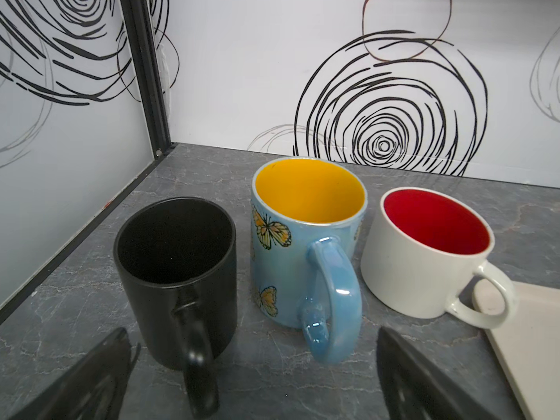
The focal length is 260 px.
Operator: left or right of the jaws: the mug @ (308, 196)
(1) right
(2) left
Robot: 1
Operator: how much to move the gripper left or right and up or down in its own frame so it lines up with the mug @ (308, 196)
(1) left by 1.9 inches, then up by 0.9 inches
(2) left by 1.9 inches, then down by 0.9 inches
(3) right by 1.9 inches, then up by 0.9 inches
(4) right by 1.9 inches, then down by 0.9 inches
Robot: 4
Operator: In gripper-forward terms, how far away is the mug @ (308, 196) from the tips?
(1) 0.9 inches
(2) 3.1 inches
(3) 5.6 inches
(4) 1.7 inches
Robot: 3
